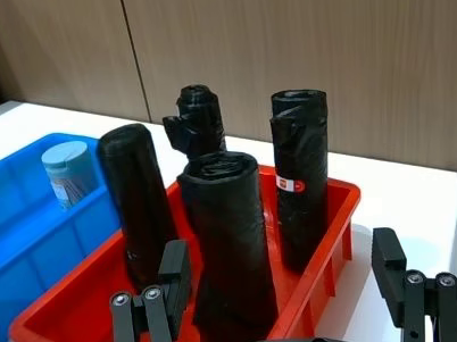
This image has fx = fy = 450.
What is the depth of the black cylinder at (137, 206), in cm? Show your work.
Physical size ≈ 3.5 cm
Endpoints: (118, 211), (166, 199)
Size in the image = sqrt((166 - 118)^2 + (211 - 199)^2) = 49 px
Distance from the camera = focal length * physical size / size in the image = 450 * 3.5 / 49 = 32.1 cm
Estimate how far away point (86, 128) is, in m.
0.734
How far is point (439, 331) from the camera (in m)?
0.123
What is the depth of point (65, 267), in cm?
40.8
